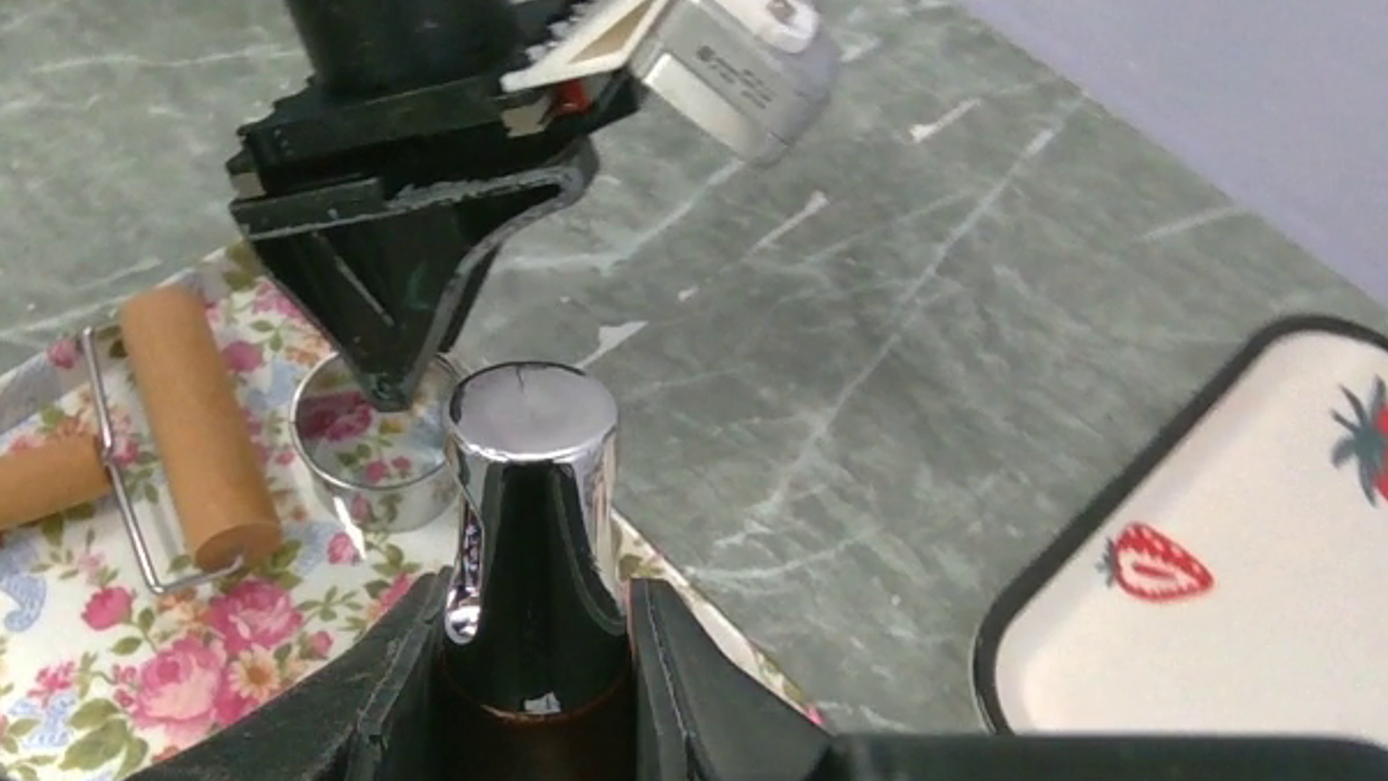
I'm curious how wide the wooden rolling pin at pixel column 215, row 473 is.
3cm.
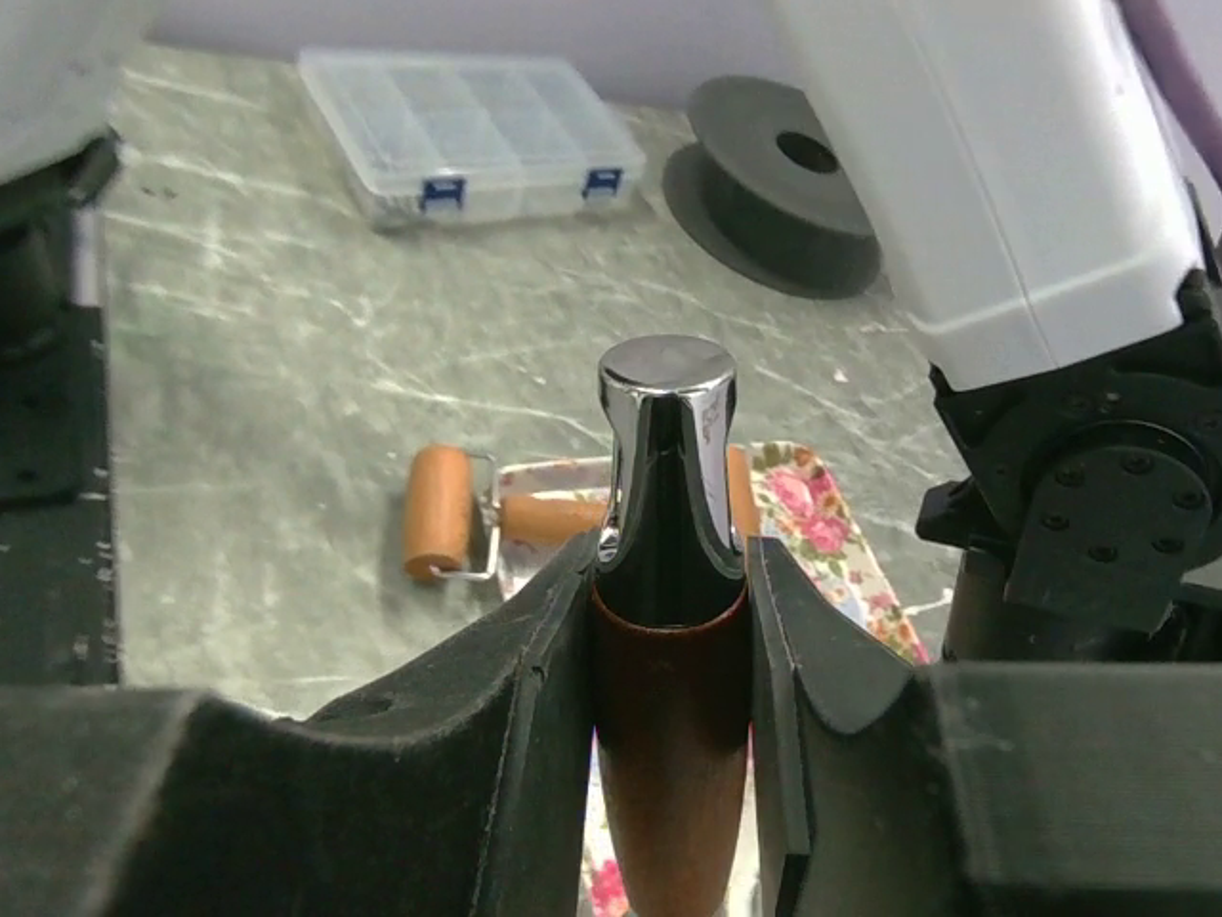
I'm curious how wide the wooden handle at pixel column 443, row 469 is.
3cm.
